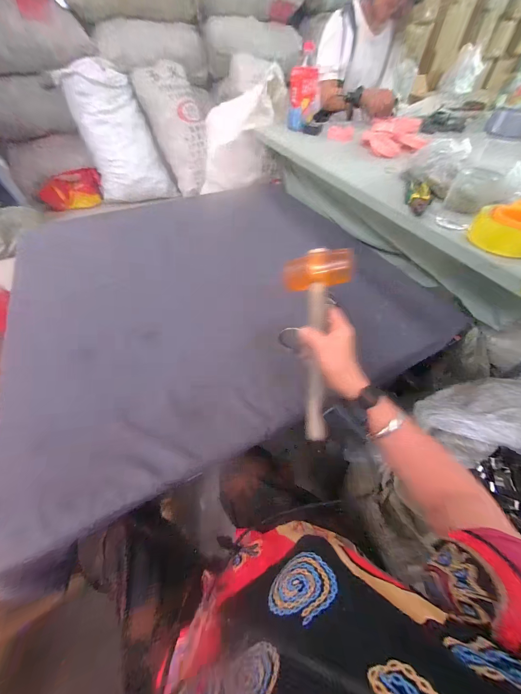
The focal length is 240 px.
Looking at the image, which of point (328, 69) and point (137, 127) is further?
point (137, 127)

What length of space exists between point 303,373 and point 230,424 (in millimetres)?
177

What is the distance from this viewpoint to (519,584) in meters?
0.185

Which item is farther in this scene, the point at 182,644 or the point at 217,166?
the point at 217,166

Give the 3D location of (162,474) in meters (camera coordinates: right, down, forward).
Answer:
(-0.161, 0.209, 0.397)

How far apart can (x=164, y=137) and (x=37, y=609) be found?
2472 millimetres

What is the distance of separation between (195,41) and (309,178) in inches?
75.87

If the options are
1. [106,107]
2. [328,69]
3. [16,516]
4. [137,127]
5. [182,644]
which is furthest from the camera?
[137,127]

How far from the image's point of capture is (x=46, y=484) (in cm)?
36.9

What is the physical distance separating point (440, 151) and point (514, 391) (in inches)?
21.63

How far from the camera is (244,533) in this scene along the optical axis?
0.403 metres

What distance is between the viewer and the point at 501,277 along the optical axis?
410 millimetres

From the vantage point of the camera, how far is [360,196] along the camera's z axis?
25.28 inches

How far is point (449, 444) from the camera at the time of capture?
38.9cm

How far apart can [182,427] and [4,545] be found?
0.863ft

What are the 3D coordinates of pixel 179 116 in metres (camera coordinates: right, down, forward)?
(-0.578, -1.652, 1.737)

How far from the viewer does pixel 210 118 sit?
1.010 metres

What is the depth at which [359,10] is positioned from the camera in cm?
95.4

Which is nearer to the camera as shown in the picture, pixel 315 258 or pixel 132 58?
pixel 315 258

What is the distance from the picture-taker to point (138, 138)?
180.0 cm

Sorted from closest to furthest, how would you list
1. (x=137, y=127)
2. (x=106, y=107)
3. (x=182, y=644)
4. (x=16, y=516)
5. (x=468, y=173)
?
1. (x=182, y=644)
2. (x=16, y=516)
3. (x=468, y=173)
4. (x=106, y=107)
5. (x=137, y=127)

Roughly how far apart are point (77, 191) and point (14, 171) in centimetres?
41.0

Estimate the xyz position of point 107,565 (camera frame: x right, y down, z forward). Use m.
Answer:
(-0.238, 0.341, 0.377)
